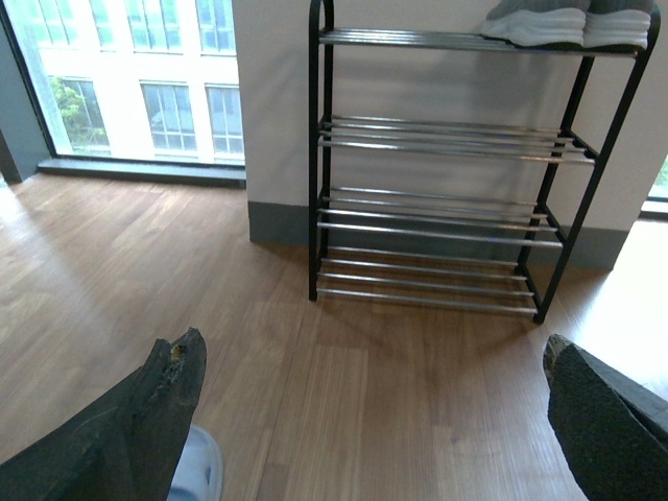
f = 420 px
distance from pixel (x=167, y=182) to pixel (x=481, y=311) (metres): 1.16
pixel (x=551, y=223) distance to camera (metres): 0.91
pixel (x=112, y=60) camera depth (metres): 1.43
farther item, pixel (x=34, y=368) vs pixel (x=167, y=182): pixel (x=167, y=182)
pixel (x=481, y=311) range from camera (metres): 0.89
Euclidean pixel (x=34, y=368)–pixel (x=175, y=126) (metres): 1.02
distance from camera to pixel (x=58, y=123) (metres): 1.56
